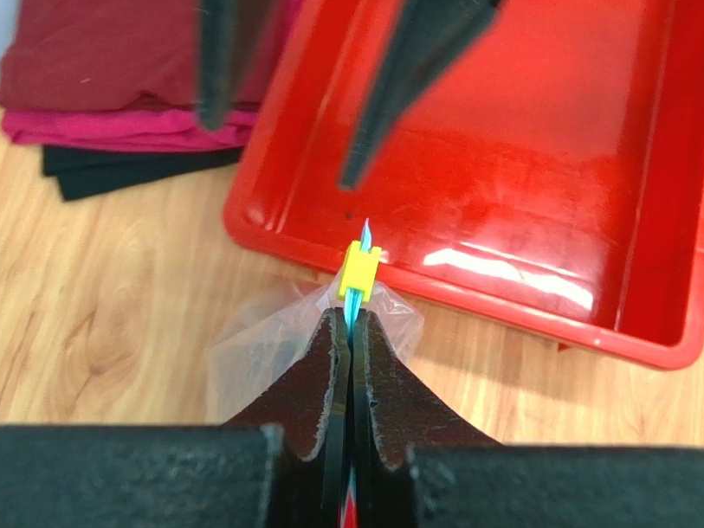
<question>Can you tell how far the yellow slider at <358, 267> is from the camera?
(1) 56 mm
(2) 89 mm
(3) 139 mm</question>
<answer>3</answer>
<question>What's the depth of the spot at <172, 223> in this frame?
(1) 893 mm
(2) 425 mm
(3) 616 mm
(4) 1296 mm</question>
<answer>2</answer>
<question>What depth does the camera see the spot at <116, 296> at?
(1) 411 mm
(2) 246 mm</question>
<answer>1</answer>
